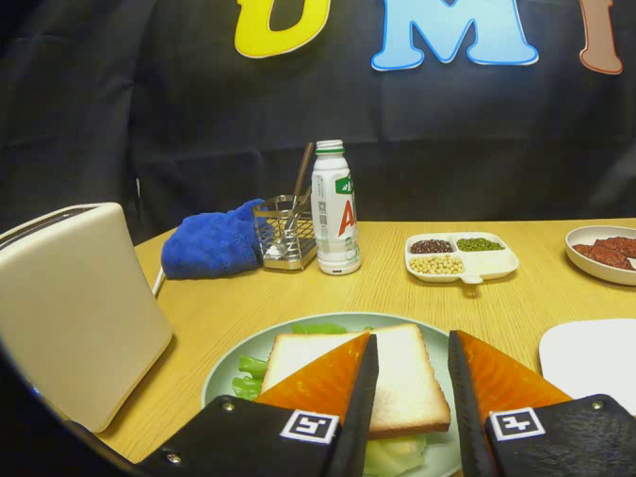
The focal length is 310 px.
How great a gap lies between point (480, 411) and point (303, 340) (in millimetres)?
140

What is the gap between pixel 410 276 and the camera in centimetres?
41.5

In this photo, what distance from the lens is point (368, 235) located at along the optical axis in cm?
60.5

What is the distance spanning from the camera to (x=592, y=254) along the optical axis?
0.328 meters

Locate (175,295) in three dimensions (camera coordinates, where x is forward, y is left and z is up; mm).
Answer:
(426, 222, -98)

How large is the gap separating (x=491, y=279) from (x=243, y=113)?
703mm

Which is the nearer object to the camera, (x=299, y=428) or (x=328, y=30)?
(x=299, y=428)

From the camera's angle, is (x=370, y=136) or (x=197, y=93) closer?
(x=370, y=136)

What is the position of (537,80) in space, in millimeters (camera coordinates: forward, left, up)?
(430, -421, 376)

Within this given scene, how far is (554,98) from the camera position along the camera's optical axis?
0.432m

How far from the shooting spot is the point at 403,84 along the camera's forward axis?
1.797ft

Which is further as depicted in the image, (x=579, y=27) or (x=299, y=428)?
(x=579, y=27)

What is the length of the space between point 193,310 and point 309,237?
0.742 ft

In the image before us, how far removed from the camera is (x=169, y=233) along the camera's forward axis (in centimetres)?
72.7

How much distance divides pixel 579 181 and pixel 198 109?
39.59 inches

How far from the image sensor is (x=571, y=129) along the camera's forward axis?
0.446m

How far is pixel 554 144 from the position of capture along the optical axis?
47.3 centimetres

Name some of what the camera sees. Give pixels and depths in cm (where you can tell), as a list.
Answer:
- wire utensil holder (284, 231)
- round pale-green plate (224, 372): 22.1 cm
- cream-coloured toaster (68, 306)
- light wooden table (521, 302): 29.7 cm
- blue oven mitt (213, 243): 47.7 cm
- green cap (331, 149): 39.7 cm
